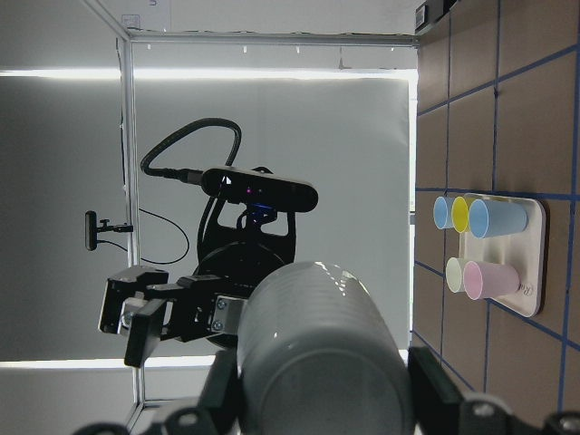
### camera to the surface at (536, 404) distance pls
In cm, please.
Approximately 78.6 cm

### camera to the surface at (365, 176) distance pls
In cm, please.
Approximately 217.0 cm

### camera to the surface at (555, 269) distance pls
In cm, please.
Approximately 72.5 cm

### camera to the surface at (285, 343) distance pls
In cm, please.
Approximately 15.0 cm

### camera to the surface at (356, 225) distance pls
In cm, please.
Approximately 219.9 cm

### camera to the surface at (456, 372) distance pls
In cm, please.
Approximately 110.4 cm

